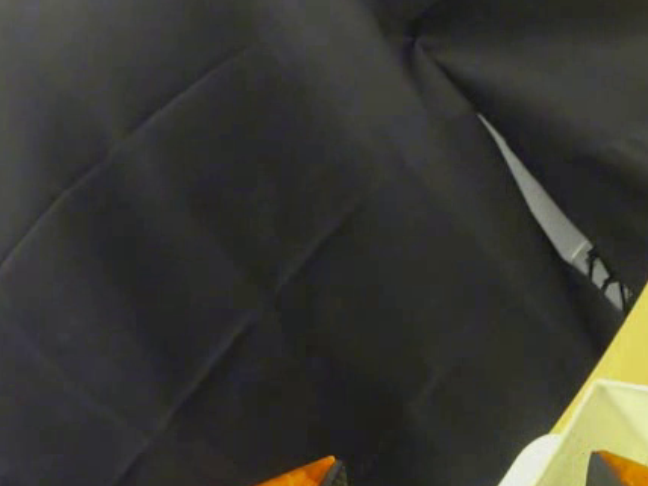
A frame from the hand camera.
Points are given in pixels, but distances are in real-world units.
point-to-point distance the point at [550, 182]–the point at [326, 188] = 428 mm
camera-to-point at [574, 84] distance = 649 mm
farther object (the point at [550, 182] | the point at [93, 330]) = The point at [550, 182]
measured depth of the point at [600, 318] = 956 mm
